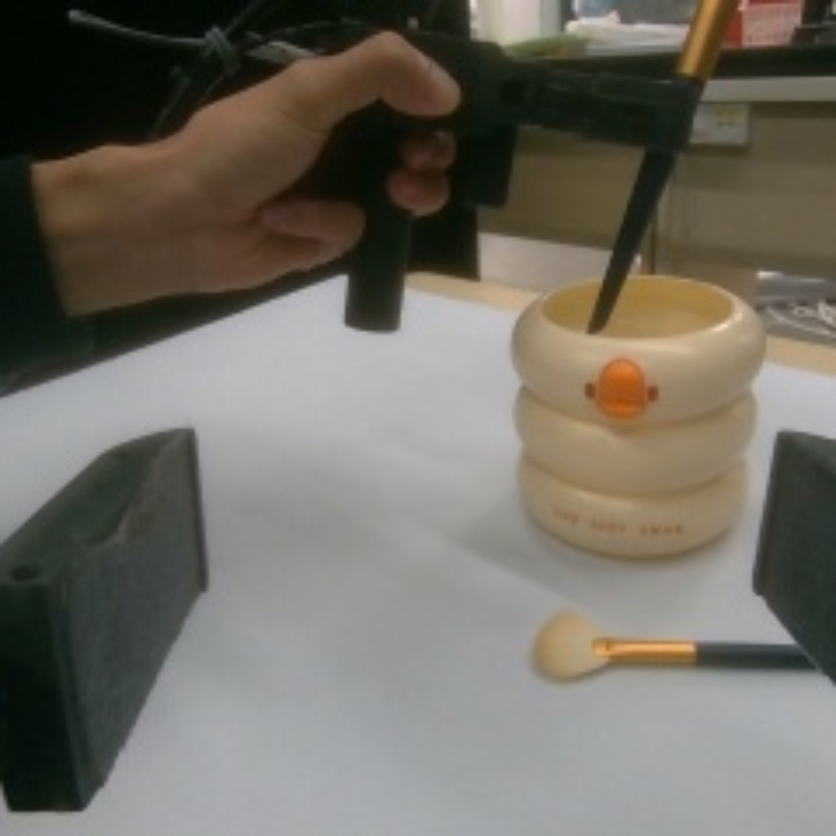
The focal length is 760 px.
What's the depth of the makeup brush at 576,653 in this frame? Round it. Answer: 27 cm
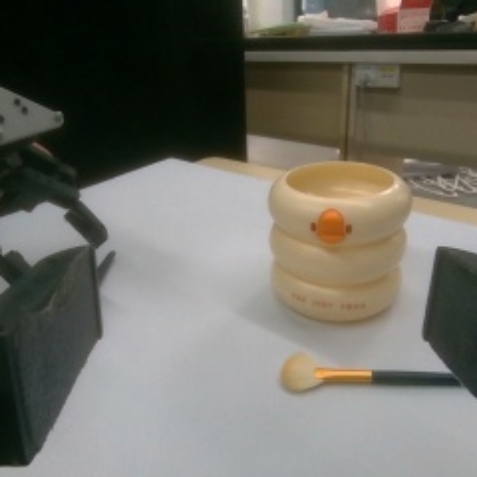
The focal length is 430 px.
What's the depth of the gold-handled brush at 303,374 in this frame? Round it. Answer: 27 cm
